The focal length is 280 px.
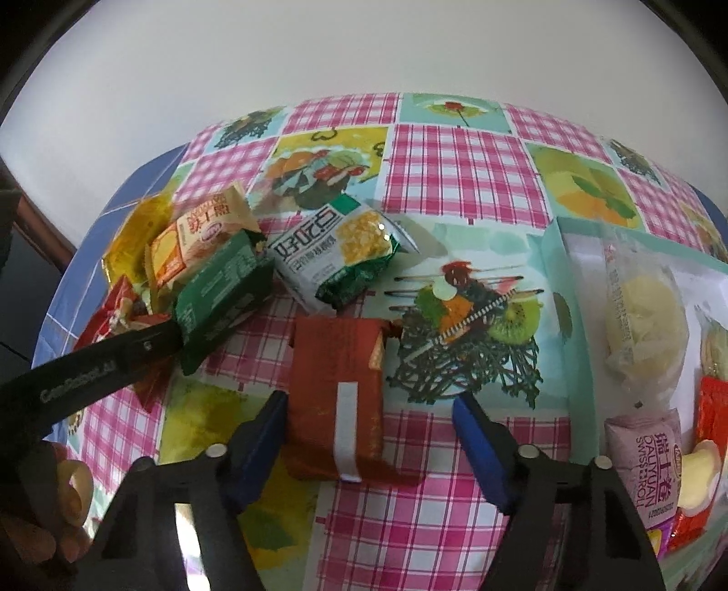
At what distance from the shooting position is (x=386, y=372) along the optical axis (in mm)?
137

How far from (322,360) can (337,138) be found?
0.714 ft

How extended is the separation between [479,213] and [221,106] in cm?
39.4

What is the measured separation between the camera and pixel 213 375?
14.8 cm

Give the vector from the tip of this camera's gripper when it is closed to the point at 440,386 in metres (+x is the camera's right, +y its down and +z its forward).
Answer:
(0.034, -0.004, 0.001)

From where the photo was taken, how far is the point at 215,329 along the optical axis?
5.54 inches

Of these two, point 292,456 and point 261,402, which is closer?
point 292,456

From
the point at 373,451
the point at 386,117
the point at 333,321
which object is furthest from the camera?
the point at 386,117

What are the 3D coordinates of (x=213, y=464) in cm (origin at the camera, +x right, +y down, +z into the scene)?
(-4.6, 4.3, 6.6)

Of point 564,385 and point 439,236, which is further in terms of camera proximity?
point 439,236

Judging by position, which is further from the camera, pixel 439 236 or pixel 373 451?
pixel 439 236

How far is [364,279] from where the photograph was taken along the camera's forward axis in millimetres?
150

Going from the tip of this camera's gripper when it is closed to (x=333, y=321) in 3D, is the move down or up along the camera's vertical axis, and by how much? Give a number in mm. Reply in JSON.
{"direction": "up", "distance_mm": 36}

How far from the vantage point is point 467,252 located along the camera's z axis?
0.526ft

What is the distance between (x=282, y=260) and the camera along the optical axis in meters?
0.144

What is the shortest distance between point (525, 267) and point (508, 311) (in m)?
0.035

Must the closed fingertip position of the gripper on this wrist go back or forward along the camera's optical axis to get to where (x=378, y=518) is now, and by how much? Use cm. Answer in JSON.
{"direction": "back", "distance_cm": 2.4}

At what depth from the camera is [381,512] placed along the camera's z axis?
0.350 ft

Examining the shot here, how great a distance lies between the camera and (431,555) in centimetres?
9.3

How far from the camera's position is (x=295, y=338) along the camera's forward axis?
123mm

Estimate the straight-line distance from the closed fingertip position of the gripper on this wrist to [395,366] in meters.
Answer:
0.020

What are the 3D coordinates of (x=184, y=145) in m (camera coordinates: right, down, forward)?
(-0.329, -0.310, 0.345)

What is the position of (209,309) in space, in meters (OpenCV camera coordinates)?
(-0.086, -0.005, 0.133)

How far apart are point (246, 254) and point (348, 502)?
0.135 meters

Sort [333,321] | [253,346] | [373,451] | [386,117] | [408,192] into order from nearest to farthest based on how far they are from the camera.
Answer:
1. [373,451]
2. [333,321]
3. [253,346]
4. [408,192]
5. [386,117]

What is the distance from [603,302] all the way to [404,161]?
0.180 m

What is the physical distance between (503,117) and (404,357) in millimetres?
277
